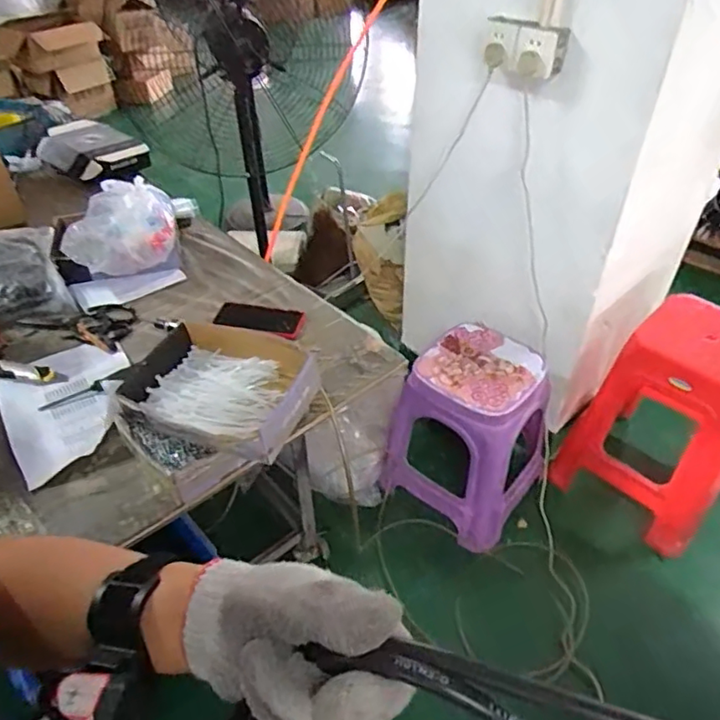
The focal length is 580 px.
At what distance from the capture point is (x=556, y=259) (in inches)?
63.29

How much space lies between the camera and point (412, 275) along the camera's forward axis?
6.133 feet

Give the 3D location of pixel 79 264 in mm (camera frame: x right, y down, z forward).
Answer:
(-550, -187, 1144)

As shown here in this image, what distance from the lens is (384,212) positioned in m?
2.13

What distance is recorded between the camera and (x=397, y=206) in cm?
208.6

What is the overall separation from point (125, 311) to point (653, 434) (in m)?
1.65

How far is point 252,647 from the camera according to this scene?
0.874 ft

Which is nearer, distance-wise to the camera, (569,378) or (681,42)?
(681,42)

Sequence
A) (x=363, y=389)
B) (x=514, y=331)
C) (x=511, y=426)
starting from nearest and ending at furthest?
1. (x=363, y=389)
2. (x=511, y=426)
3. (x=514, y=331)

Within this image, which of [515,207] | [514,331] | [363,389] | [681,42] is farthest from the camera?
[514,331]

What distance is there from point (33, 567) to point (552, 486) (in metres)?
1.53

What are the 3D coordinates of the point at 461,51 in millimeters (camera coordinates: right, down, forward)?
(263, -799, 1506)

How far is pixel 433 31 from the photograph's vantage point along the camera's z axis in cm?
147.5

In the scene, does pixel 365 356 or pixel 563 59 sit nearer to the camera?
pixel 365 356

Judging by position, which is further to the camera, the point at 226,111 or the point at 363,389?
the point at 226,111

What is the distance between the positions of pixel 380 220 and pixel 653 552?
1.38 meters

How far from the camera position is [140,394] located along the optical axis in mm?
874

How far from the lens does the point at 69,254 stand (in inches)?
43.69

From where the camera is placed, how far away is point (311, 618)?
256 mm

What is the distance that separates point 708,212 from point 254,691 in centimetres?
281.9

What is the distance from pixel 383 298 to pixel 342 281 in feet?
0.74

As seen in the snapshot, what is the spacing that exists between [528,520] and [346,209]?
1.44 meters

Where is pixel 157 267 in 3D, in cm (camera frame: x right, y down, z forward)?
(-41.2, -18.8, 118.5)
